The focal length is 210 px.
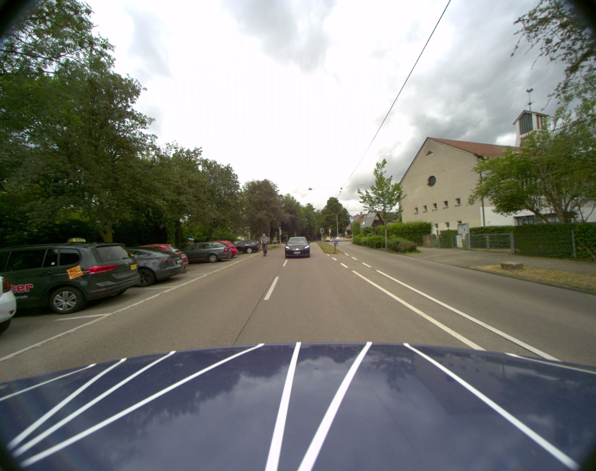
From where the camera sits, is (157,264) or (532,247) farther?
(532,247)

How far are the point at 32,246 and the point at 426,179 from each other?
40815mm

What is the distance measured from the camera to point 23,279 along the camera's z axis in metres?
4.63

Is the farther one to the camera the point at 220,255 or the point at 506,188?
the point at 220,255

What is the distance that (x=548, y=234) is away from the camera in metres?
9.27

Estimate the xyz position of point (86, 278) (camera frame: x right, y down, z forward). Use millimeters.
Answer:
(-4952, 955, 4873)

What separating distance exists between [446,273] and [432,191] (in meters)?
26.3

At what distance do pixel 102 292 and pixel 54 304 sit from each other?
853mm

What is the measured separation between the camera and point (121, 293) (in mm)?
5433

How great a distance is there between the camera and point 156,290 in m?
7.41

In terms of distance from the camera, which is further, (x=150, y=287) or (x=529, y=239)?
(x=529, y=239)

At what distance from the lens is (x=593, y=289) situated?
517cm

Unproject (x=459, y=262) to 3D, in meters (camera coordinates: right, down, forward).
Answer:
(8.26, 1.28, 10.77)

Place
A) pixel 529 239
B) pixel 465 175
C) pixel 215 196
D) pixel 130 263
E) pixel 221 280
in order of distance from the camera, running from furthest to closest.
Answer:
pixel 465 175
pixel 215 196
pixel 529 239
pixel 221 280
pixel 130 263

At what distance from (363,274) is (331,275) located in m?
1.41

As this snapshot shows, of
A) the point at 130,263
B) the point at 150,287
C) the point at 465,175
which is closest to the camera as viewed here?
the point at 130,263

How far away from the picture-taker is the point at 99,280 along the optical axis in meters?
5.04

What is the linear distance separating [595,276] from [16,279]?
15.7 meters

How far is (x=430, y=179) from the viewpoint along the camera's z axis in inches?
1196

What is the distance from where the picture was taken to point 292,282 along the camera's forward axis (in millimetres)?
7782

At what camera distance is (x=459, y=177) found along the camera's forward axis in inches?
1030

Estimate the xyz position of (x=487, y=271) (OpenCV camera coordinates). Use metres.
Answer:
(7.32, 1.31, 8.12)

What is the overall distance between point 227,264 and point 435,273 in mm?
11941
